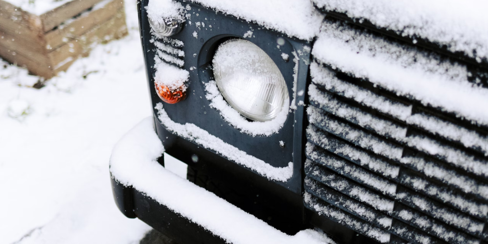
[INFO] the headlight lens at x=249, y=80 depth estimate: 1.24 meters
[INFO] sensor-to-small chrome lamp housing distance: 1.22 meters
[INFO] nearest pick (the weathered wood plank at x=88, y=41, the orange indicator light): The orange indicator light
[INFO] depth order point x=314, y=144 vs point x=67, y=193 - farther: Point x=67, y=193
